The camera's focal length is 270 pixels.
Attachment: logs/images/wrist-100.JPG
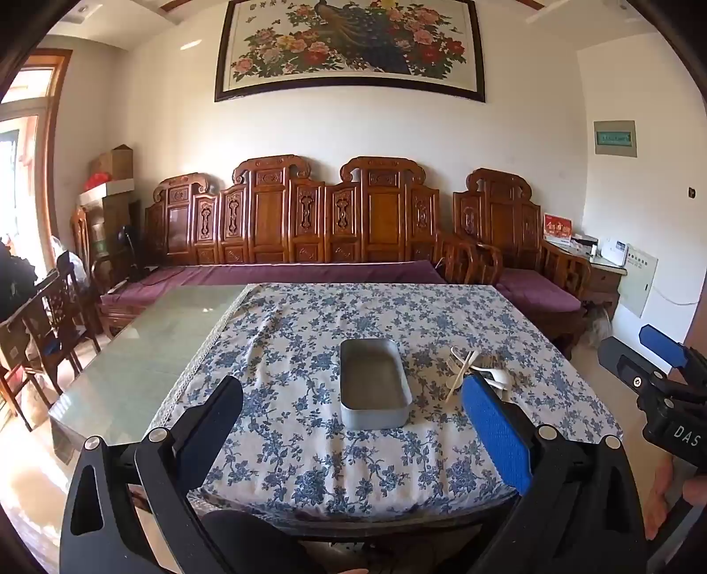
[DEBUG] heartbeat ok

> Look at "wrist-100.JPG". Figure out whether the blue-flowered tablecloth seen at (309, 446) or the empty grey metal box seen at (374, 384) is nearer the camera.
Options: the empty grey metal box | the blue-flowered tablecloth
the blue-flowered tablecloth
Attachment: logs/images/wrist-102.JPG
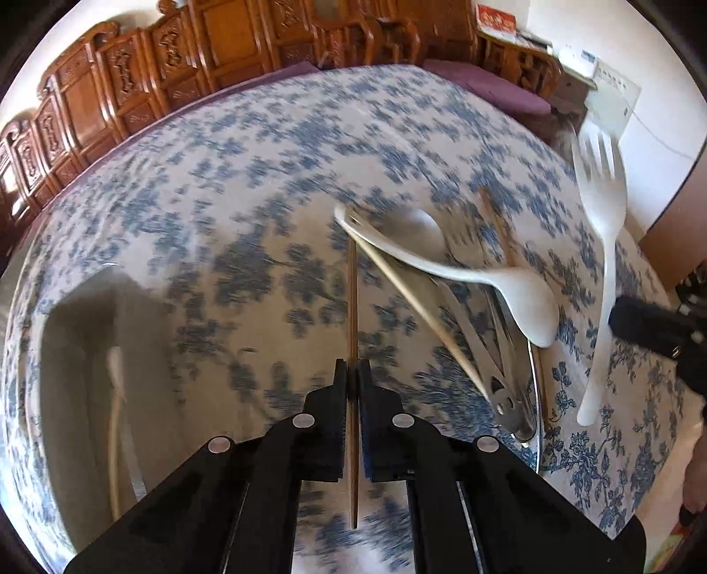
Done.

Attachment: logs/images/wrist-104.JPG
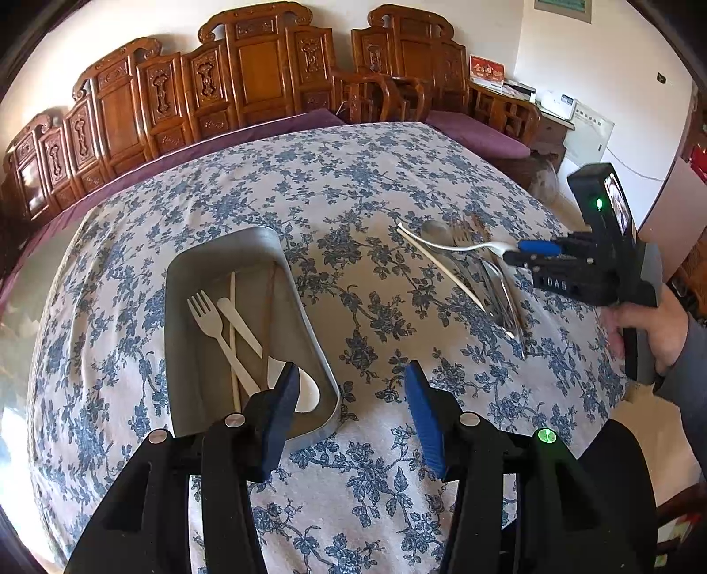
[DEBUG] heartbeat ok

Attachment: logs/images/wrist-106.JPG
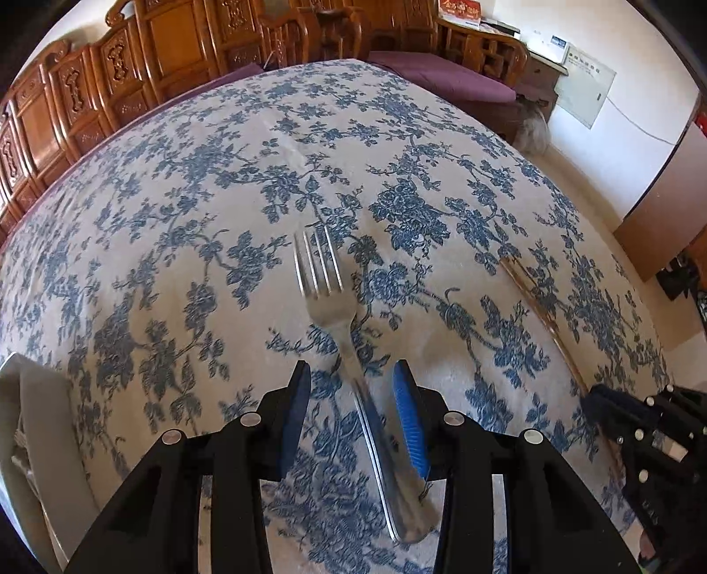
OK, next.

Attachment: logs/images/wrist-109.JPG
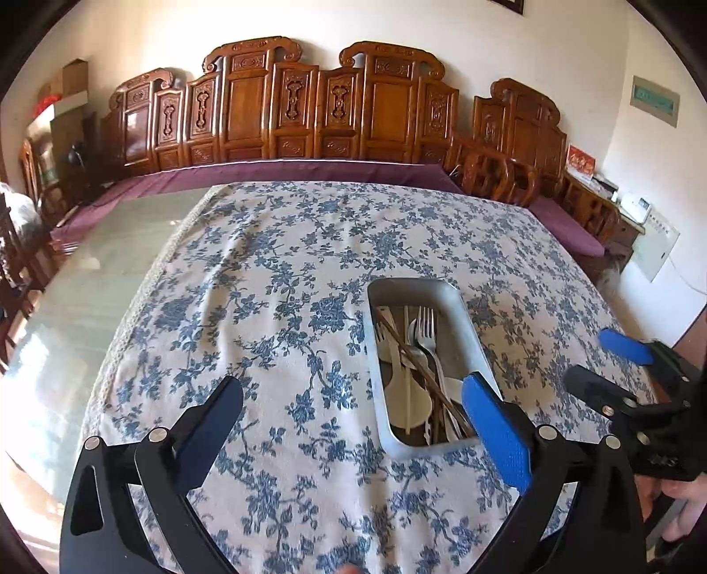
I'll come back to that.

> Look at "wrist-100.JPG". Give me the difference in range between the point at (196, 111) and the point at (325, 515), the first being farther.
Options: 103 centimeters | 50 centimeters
103 centimeters
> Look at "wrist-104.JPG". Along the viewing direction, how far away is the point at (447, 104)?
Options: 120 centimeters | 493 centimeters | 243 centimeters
120 centimeters
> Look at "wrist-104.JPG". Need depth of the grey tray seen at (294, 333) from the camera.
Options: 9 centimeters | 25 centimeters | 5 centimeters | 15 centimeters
25 centimeters
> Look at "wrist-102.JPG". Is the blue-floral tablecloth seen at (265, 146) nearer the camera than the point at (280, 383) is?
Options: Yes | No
No
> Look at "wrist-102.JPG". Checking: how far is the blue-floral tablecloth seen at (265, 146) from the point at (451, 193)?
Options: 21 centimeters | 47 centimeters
21 centimeters
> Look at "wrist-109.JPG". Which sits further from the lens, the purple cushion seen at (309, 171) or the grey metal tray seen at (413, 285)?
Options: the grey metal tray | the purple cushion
the purple cushion
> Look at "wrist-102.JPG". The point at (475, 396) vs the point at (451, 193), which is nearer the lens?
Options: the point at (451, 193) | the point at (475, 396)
the point at (475, 396)
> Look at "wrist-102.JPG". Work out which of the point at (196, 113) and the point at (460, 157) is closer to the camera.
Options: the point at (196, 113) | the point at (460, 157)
the point at (460, 157)
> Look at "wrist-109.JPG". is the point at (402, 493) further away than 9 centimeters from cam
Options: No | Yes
Yes
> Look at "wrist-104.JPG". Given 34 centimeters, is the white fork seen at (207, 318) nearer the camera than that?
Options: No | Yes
Yes
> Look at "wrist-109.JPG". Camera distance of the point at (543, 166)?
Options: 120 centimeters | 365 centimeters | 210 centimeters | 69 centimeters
120 centimeters
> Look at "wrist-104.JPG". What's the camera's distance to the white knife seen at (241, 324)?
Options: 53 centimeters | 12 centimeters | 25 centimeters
25 centimeters
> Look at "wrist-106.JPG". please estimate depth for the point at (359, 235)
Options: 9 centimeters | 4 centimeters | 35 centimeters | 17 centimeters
17 centimeters
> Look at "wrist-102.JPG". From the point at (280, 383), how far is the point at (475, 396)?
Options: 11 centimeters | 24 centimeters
11 centimeters
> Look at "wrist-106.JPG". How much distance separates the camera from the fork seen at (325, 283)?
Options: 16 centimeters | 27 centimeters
16 centimeters
